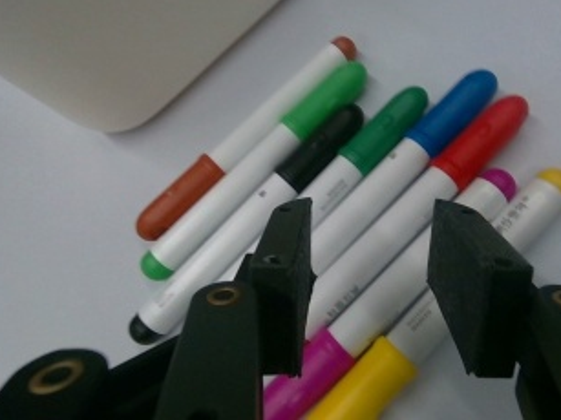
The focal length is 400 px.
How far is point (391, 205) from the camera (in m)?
0.155
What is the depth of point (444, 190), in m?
0.152
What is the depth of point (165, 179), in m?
0.198
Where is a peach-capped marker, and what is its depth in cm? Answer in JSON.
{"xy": [214, 163], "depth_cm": 17.8}
